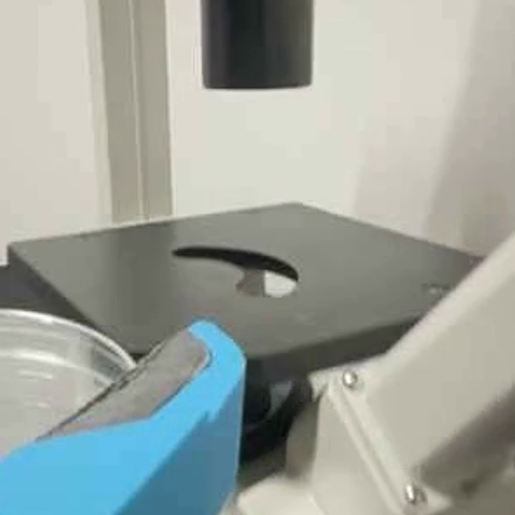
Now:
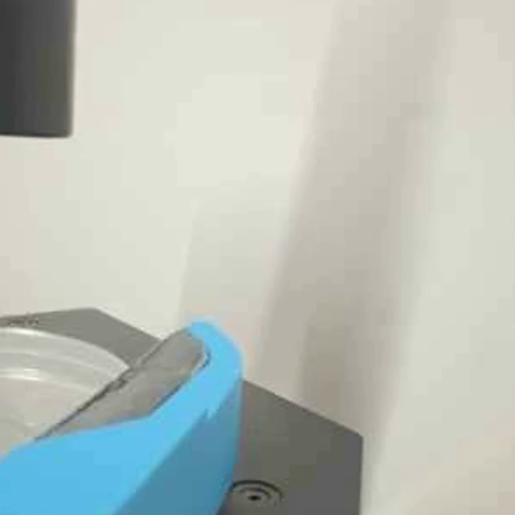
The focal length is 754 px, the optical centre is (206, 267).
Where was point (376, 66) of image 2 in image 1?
[505, 88]
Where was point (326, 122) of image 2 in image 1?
[469, 130]
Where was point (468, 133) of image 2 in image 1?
out of view
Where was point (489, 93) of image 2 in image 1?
out of view
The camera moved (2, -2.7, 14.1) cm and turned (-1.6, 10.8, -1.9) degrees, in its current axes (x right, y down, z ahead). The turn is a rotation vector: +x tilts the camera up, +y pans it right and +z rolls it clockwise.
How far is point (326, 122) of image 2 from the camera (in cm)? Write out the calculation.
In image 1: (469, 130)
Lens distortion: small
Corrected for the turn = (469, 130) rotated by (1.6, -10.8, 1.9) degrees = (323, 121)
Parallax in x = 323 − 326 = -3 px, too small to triangulate
Estimated depth ≈ 31.9 cm
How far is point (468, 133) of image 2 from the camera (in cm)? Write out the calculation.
In image 1: out of view, so can't triangulate
Estimated depth ≈ 26.3 cm
